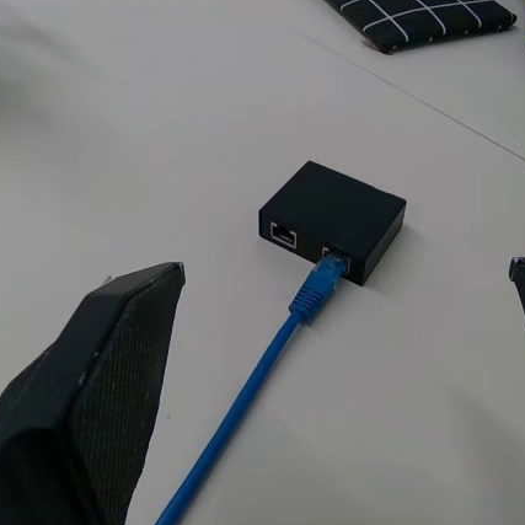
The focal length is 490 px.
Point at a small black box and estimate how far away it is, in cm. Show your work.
Pixel: (323, 213)
Endpoints: (278, 192), (388, 245)
Size in the image = √((388 − 278)² + (245 − 192)²) = 122 px
True size ≈ 5.6 cm
Distance from the camera = focal length × true size ÷ size in the image = 490 × 5.6 ÷ 122 = 22.5 cm
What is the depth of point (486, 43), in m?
0.378
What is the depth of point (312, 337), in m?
0.193
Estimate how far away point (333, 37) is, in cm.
37.6
